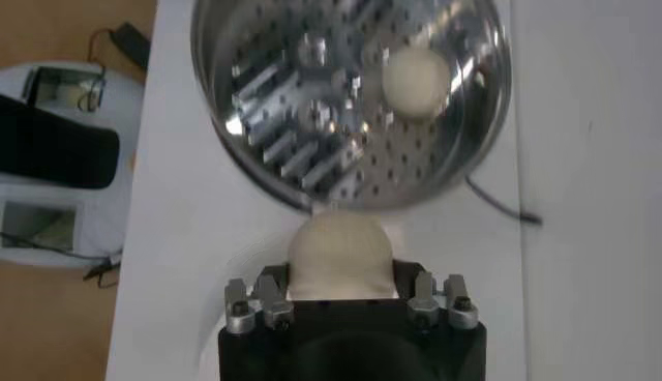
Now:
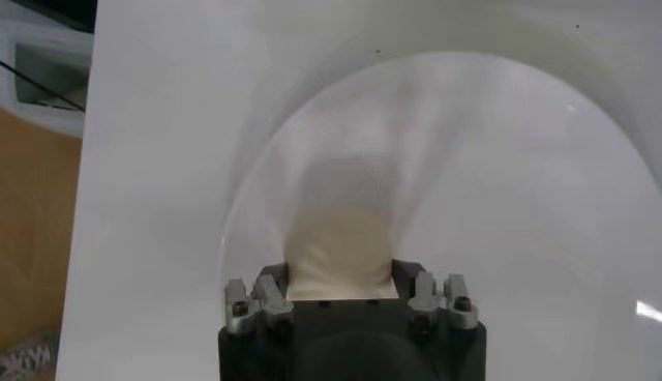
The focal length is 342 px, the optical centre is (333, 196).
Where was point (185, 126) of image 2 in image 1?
[172, 311]
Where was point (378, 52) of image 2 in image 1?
[276, 259]
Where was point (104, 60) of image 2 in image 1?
[126, 279]
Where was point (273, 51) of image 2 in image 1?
[220, 264]
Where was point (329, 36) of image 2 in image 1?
[250, 254]
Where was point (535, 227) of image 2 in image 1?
hidden
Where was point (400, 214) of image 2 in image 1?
hidden
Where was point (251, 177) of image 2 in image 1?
[211, 340]
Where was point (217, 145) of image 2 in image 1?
[191, 319]
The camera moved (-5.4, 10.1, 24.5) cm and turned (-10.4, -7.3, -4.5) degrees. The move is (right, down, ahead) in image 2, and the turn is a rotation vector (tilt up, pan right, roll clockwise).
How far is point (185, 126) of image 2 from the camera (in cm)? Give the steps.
In image 1: (172, 311)
Lens distortion: small
With the camera's turn undone = (172, 311) rotated by (10.4, 7.3, 4.5) degrees = (222, 231)
Parallax in y = 231 - 126 = 105 px
Pixels from centre = 231 - 196 = 35 px
Depth = (focal length · move down - pixels from centre · move ahead) / parallax = (342 · 10.1 - 35 · 24.5) / 105 = (3454.2 - 857.5) / 105 = 2596.7 / 105 = 24.7 cm
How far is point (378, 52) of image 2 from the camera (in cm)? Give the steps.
In image 1: (276, 259)
Lens distortion: small
With the camera's turn undone = (276, 259) rotated by (10.4, 7.3, 4.5) degrees = (318, 193)
Parallax in y = 193 - 52 = 141 px
Pixels from centre = 193 - 196 = -3 px
Depth = (focal length · move down - pixels from centre · move ahead) / parallax = (342 · 10.1 - (-3) · 24.5) / 141 = (3454.2 - (-73.5)) / 141 = 3527.7 / 141 = 25.0 cm
